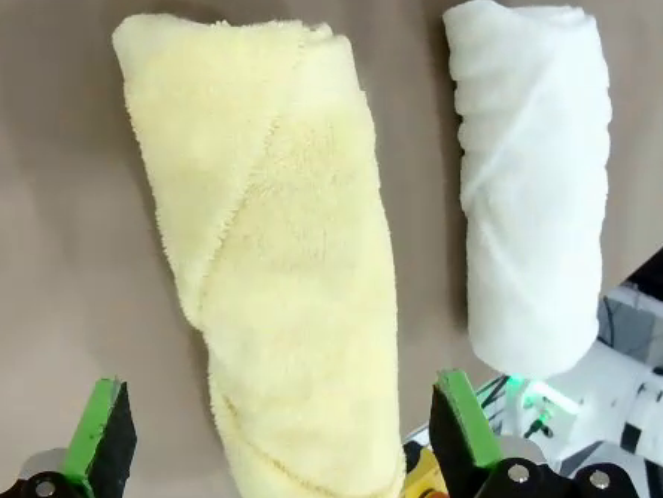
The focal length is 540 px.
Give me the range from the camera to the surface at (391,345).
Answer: That's 20.9 centimeters.
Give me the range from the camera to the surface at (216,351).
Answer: That's 19.4 centimeters.
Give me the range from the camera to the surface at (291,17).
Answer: That's 22.4 centimeters.
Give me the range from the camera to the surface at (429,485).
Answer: That's 53.6 centimeters.
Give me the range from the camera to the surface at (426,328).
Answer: That's 32.3 centimeters.
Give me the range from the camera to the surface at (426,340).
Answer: That's 32.6 centimeters.
